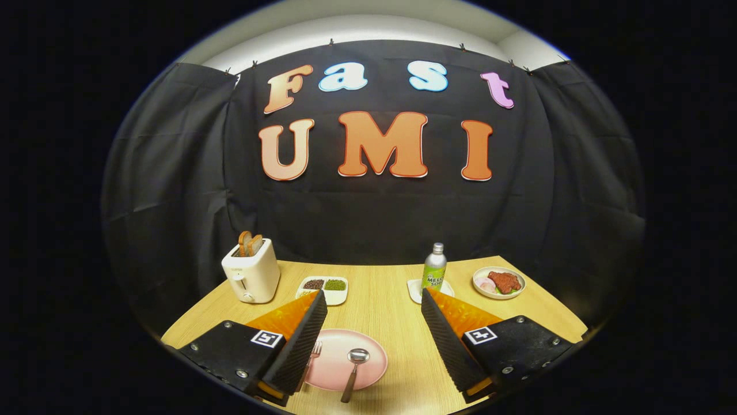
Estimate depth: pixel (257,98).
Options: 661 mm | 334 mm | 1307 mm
661 mm
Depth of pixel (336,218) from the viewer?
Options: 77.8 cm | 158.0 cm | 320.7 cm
77.8 cm
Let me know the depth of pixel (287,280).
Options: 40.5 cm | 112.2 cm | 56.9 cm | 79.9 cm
56.9 cm
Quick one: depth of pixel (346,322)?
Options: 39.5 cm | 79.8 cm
39.5 cm
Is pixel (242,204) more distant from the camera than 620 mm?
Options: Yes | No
Yes
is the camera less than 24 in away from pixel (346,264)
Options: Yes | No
No
